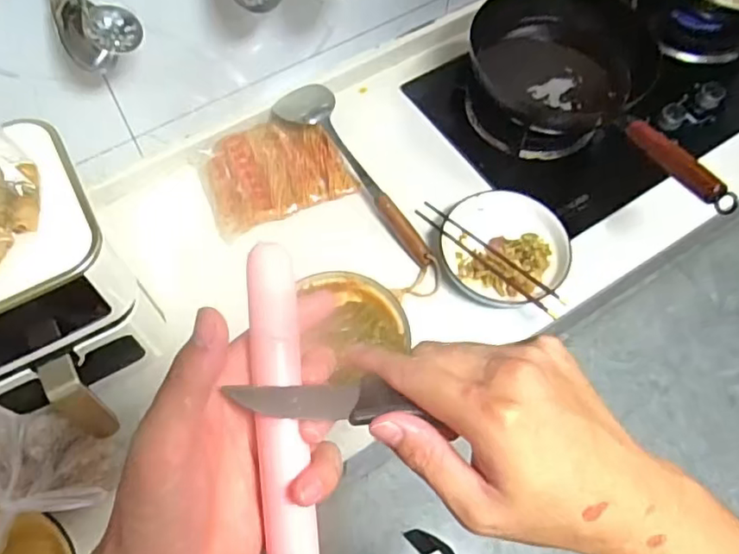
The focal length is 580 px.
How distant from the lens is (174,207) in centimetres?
97.5

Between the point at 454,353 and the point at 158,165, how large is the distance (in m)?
0.78

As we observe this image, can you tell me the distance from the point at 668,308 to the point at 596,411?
5.637 ft

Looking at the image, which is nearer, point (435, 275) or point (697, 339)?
point (435, 275)

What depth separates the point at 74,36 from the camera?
2.086ft

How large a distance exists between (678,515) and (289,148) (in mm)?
801

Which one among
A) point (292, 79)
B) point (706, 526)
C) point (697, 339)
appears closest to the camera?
point (706, 526)

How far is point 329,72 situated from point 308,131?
0.12 meters

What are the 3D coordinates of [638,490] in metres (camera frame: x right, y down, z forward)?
(0.123, 0.098, 0.276)

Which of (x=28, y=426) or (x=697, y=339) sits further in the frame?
(x=697, y=339)

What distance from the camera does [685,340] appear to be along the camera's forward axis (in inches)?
70.15

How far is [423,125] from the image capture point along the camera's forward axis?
3.427 feet

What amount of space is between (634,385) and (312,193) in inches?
45.58

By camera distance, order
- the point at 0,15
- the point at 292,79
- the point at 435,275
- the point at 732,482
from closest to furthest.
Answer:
the point at 0,15
the point at 435,275
the point at 292,79
the point at 732,482

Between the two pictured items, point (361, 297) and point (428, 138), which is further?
point (428, 138)

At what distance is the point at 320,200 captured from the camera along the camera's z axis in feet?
3.02

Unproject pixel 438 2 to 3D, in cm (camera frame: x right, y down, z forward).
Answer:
(12.4, -50.3, 107.4)

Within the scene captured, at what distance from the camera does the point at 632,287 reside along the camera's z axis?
172.4cm

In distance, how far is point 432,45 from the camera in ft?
3.58

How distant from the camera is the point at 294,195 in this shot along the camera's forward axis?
0.92 meters

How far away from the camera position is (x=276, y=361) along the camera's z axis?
0.30 meters

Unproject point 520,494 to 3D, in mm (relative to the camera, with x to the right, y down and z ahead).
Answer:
(65, 95, 258)

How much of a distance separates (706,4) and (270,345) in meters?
1.16
